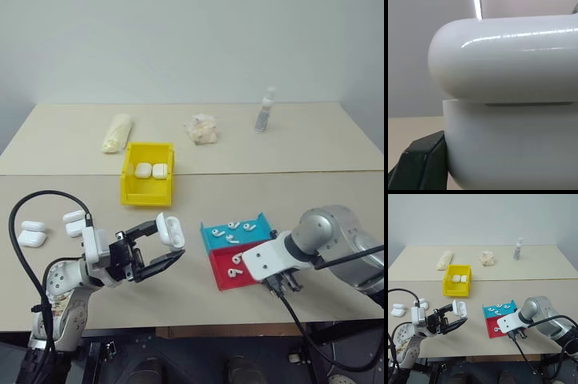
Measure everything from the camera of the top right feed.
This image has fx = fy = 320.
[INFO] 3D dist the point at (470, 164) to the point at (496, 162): 0.007 m
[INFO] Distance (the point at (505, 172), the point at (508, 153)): 0.005 m
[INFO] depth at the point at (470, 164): 0.090 m
